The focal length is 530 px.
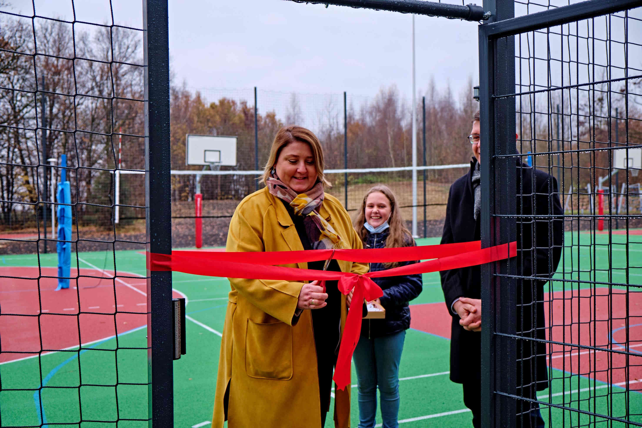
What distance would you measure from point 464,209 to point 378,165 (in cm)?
1812

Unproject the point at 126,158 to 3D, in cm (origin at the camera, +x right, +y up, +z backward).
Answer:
(-628, 179, -1700)

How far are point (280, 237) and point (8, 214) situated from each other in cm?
1533

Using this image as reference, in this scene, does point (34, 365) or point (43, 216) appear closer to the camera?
point (34, 365)

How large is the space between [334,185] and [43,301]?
458 inches

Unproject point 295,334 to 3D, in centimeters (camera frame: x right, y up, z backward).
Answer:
(-10, -47, -208)

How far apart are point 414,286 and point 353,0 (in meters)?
1.87

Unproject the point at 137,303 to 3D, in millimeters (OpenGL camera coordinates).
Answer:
(-2693, -1315, -7719)

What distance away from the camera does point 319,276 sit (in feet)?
6.49

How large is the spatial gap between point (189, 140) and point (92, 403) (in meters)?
13.1

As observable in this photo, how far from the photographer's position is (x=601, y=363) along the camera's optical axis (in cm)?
480

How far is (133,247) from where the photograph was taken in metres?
17.1

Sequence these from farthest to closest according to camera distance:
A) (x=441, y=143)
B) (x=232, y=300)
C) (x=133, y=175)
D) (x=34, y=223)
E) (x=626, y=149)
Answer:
(x=441, y=143) > (x=133, y=175) > (x=34, y=223) > (x=232, y=300) > (x=626, y=149)

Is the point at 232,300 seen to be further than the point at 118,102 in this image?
No

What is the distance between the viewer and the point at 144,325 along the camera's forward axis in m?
6.36

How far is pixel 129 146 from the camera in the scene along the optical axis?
16875 millimetres

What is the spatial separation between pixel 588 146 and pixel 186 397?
3.24 metres

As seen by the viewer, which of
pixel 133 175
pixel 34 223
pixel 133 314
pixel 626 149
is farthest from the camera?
pixel 133 175

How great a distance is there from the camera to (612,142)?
1.66 meters

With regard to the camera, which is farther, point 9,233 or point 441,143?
point 441,143

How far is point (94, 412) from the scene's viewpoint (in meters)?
3.62

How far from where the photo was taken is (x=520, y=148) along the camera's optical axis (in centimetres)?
183

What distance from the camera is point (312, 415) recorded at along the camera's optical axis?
6.80 ft
